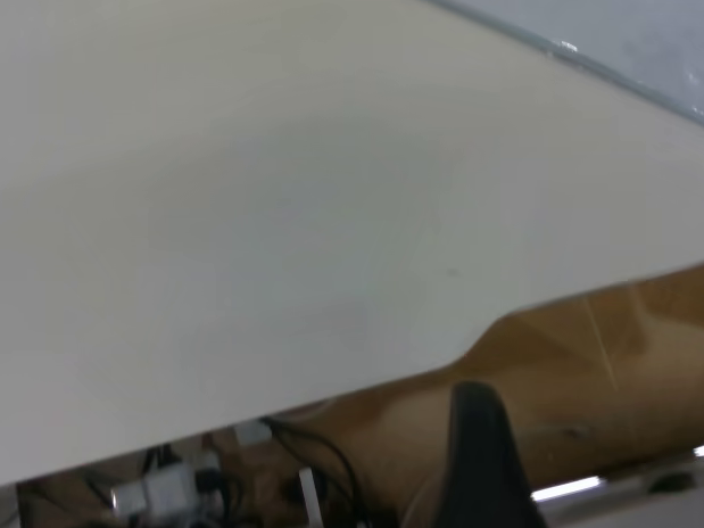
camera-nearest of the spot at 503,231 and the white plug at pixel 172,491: spot at 503,231
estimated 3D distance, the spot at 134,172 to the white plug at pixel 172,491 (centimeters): 78.2
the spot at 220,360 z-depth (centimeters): 45.8
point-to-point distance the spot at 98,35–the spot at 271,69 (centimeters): 12.8
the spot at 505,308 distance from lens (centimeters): 46.4
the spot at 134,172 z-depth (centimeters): 48.9
